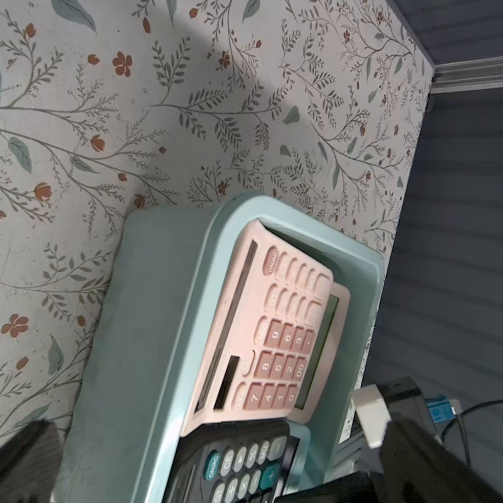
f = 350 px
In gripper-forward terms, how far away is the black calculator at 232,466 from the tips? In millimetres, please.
81

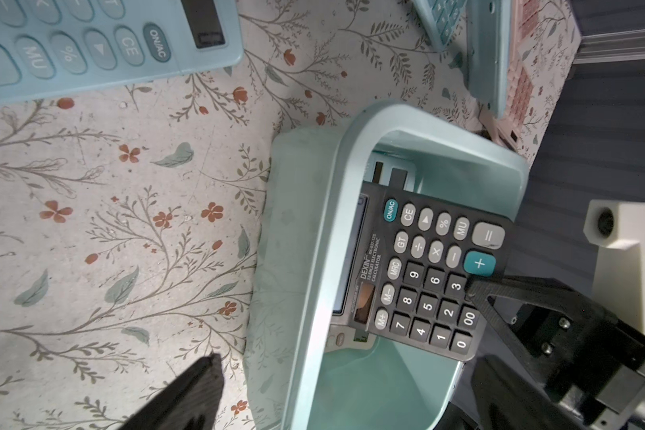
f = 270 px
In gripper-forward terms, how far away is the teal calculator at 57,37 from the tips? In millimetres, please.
100

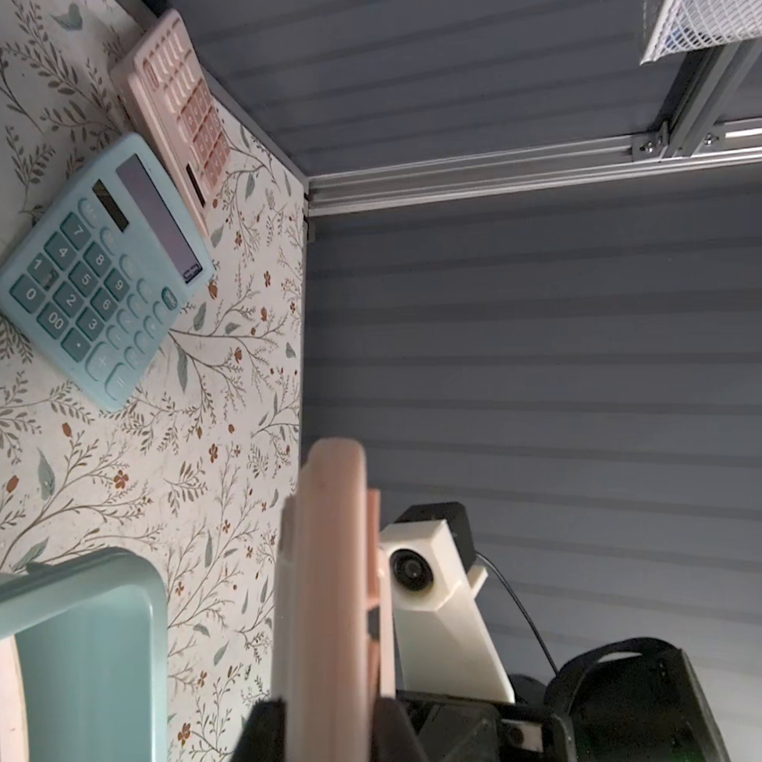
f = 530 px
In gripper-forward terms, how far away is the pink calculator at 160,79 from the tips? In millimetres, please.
396

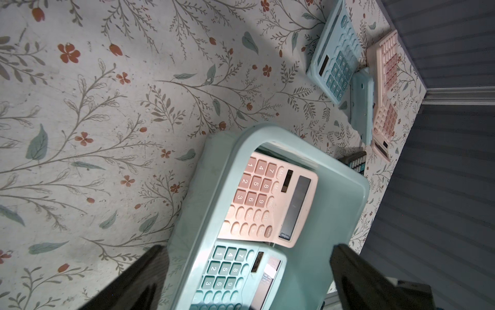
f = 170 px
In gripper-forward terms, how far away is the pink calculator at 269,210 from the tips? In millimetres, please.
130

